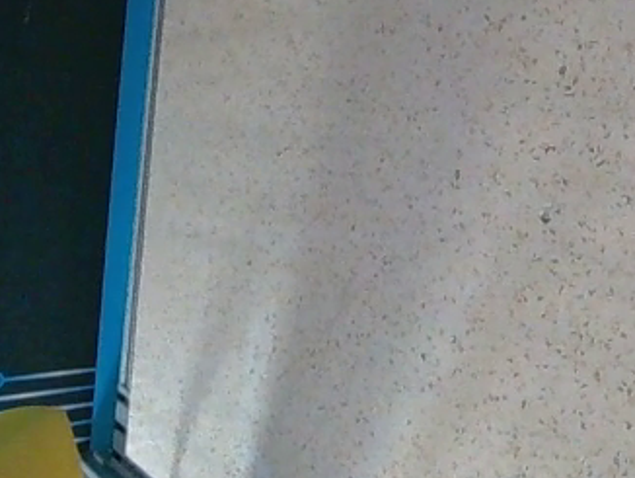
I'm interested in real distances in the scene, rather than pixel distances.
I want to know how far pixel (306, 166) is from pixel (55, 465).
My estimate is 43.7 cm.

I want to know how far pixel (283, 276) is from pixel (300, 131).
My estimate is 10.2 cm.

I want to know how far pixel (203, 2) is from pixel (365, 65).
My estimate is 23.2 cm.

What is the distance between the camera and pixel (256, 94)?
Approximately 58.2 cm.

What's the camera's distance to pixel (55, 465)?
9.8 cm from the camera.

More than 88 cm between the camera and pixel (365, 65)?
No.

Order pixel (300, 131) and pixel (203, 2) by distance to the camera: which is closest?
Pixel (300, 131), it seems.

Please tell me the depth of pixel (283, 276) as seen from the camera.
Roughly 55.1 cm from the viewpoint.

